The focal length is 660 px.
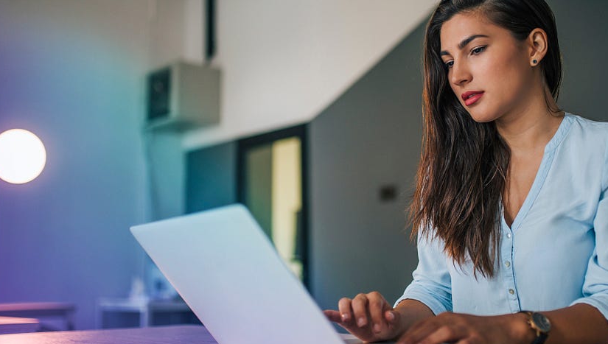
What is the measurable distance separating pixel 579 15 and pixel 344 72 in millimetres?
1614

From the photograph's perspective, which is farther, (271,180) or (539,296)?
(271,180)

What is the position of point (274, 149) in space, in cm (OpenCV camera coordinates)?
(-23, -17, 502)

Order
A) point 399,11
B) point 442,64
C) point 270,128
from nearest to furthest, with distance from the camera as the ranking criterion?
point 442,64 < point 399,11 < point 270,128

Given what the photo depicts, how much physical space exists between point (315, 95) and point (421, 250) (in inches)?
119

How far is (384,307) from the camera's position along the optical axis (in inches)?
40.3

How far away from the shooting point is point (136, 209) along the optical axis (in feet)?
17.4

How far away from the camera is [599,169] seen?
1.21 m

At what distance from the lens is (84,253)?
5000 millimetres

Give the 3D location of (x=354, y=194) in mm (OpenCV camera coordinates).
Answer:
(310, 141, 4047)

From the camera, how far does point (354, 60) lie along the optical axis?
416cm

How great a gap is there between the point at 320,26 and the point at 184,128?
1639 mm

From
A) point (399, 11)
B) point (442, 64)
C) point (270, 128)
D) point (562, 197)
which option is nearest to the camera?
point (562, 197)

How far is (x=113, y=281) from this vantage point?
5.13 m

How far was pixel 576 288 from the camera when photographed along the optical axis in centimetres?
125

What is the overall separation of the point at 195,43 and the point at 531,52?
4595mm

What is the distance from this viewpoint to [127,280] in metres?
5.22

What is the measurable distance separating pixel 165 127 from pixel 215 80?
56 centimetres

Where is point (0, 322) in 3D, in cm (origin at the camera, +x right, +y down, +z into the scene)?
(-80, 40, 174)

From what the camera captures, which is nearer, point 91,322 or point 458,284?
point 458,284

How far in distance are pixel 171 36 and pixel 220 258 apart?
5.21 metres

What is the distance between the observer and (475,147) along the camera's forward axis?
1.51 metres

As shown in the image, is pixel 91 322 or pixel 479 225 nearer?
pixel 479 225
